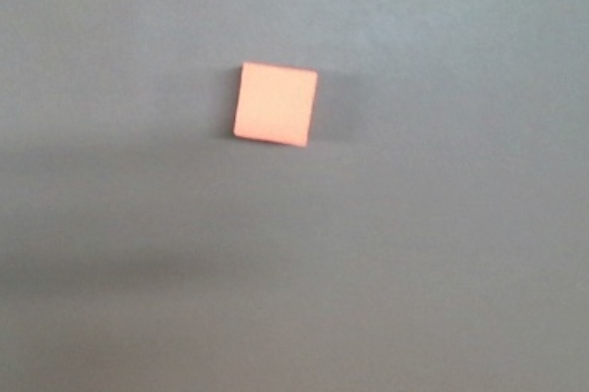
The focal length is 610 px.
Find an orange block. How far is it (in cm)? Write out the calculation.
Pixel: (275, 103)
Opposite edges: (270, 141), (280, 67)
Span in the image = √((280 - 270)² + (141 - 67)²) = 75 px
Real span ≈ 5.9 cm
Depth = focal length · real span / span in the image = 610 · 5.9 / 75 = 48.0 cm
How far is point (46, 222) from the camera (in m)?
0.59
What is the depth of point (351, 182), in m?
0.57
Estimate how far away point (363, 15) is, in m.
0.53
